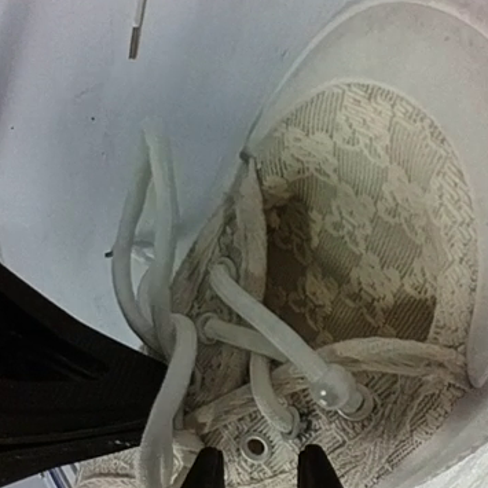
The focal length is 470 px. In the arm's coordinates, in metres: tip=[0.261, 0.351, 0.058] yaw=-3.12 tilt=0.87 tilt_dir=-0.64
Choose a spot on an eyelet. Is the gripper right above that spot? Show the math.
Eyelet: pixel (254, 446)
Going straight down, the gripper lands at: (273, 461)
Offset right in the image ≈ -0.016 m
Offset up in the image ≈ -0.005 m, ignoring height (the point only appears above the landing spot because of the viewpoint)
Image right, in the arm's axes = (cos(yaw), sin(yaw)) = (cos(-3.12), sin(-3.12)) = (-1.000, -0.022)
Image up, in the arm's axes = (-sin(yaw), cos(yaw)) = (0.022, -1.000)
Move = offset right × image right + offset up × image up = -0.016 × (-1.000, -0.022) + (-0.005) × (0.022, -1.000) = (0.016, 0.005) m
New position = tip + move = (0.261, 0.351) + (0.016, 0.005) = (0.277, 0.356) m
Distance to move = √(0.016² + 0.005²) = 0.017 m
Lined up (within 0.02 m)? 0.017 < 0.02, so yes
